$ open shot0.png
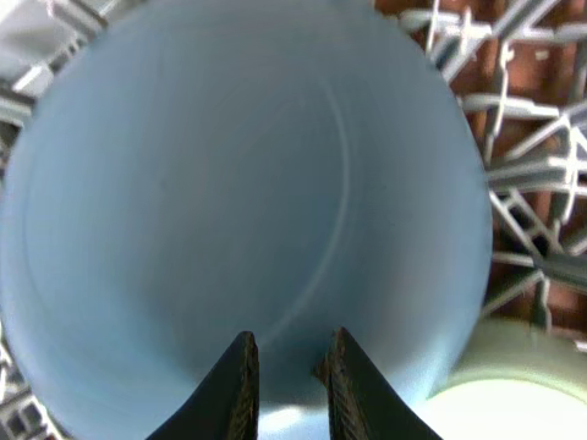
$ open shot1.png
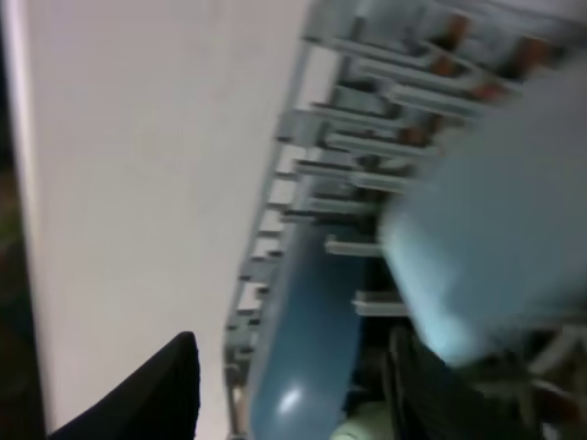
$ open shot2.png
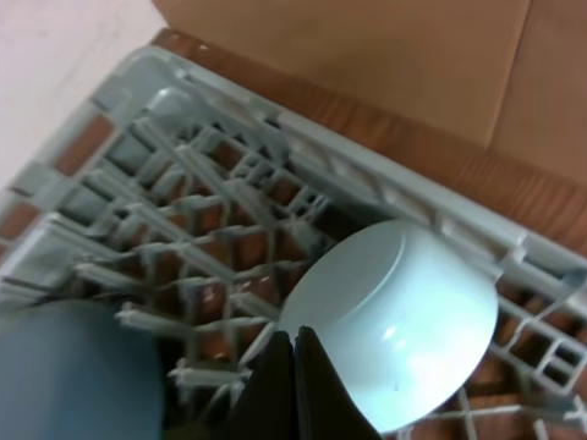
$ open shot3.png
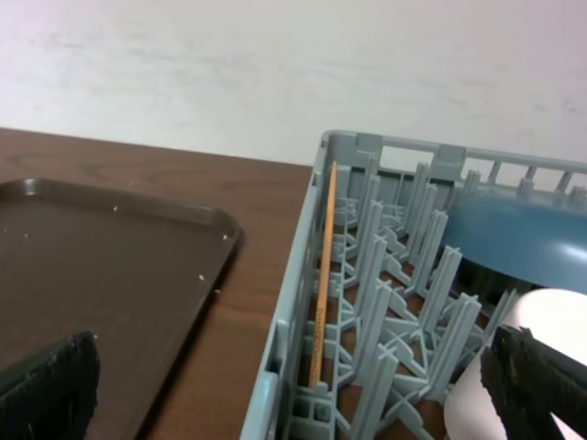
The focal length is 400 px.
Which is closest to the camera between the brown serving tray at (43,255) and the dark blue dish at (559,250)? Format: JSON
{"value": "dark blue dish"}
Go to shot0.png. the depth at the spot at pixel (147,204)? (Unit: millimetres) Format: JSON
{"value_mm": 126}
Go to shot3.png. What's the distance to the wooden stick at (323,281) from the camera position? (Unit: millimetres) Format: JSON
{"value_mm": 324}
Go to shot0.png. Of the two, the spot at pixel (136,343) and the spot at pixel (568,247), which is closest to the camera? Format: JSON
{"value": "spot at pixel (136,343)"}
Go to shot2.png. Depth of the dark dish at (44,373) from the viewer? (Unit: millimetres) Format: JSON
{"value_mm": 224}
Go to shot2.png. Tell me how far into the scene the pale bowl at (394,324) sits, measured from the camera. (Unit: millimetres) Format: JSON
{"value_mm": 172}
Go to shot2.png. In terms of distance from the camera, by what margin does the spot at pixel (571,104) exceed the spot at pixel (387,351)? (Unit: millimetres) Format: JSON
{"value_mm": 69}
